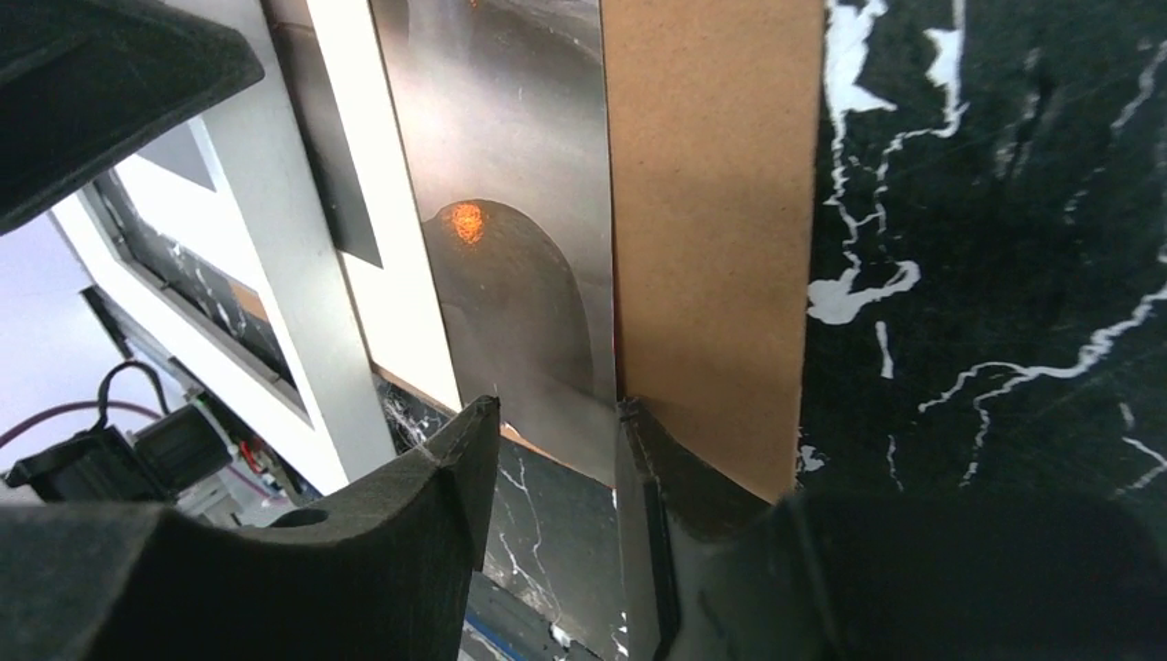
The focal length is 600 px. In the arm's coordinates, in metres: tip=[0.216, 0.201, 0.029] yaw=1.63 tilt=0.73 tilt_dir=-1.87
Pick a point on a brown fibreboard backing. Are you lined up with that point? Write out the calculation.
Brown fibreboard backing: at (710, 61)
Where the gripper would land if it went straight down: (586, 380)
Gap right in the picture ≈ 0.025 m
Gap up in the picture ≈ 0.083 m
Picture right, in the arm's axes = (cos(yaw), sin(yaw)) = (cos(1.63), sin(1.63)) = (-0.059, 0.998)
Picture up, in the arm's axes = (-sin(yaw), cos(yaw)) = (-0.998, -0.059)
Move = gap right × picture right + gap up × picture up = 0.025 × (-0.059, 0.998) + 0.083 × (-0.998, -0.059) = (-0.084, 0.020) m
Goal = tip + move = (0.216, 0.201) + (-0.084, 0.020) = (0.132, 0.221) m
Length of the move = √((-0.084)² + 0.020²) = 0.086 m
Lined up (within 0.02 m)? 0.086 ≥ 0.02, so no
